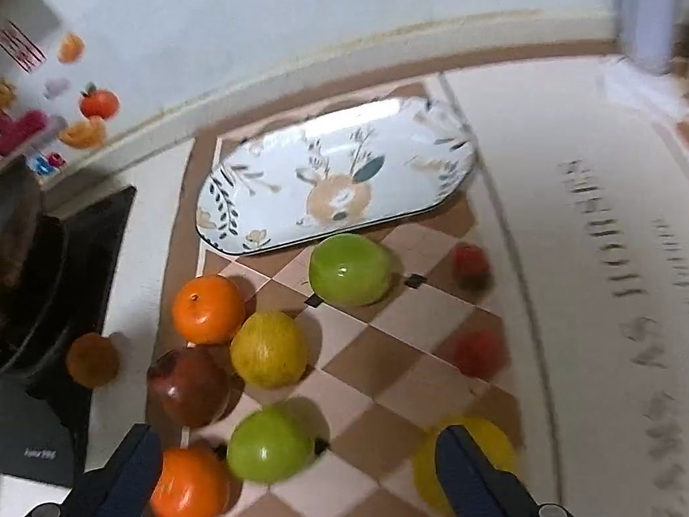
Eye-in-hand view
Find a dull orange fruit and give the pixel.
(93, 361)
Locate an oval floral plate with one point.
(334, 181)
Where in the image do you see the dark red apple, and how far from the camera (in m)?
(189, 387), 0.300 m
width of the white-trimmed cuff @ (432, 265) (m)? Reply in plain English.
I can't tell, because I don't see any white-trimmed cuff.
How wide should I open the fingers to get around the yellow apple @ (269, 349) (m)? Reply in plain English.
I'd put it at 0.061 m.
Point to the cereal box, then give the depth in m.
I can't answer that: there isn't a cereal box in the photo.
